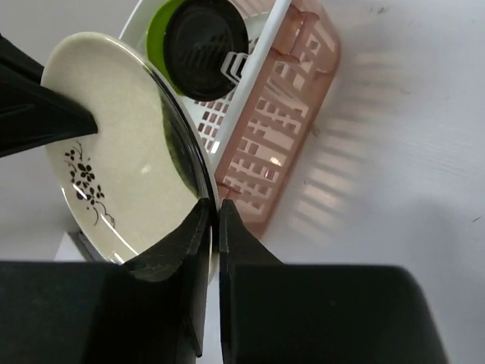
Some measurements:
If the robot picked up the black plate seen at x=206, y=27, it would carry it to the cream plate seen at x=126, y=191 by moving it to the left in the frame.
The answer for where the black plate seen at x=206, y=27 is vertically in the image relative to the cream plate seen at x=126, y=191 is up.
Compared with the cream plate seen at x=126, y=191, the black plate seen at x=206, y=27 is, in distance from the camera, farther.
